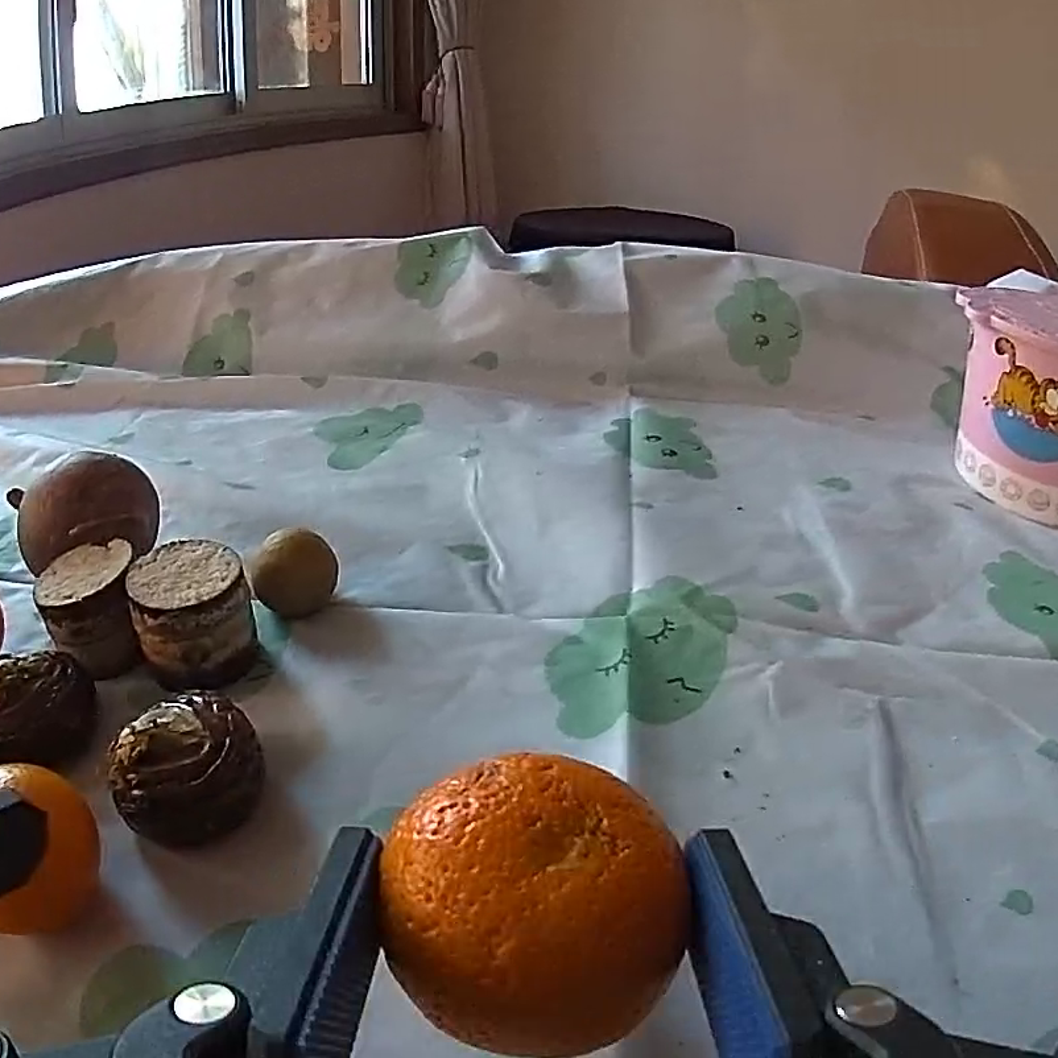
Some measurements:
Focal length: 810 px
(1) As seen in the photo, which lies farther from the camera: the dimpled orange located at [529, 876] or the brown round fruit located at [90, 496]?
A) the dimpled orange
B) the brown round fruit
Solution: B) the brown round fruit
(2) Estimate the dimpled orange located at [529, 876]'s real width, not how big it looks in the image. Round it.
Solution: 4 cm.
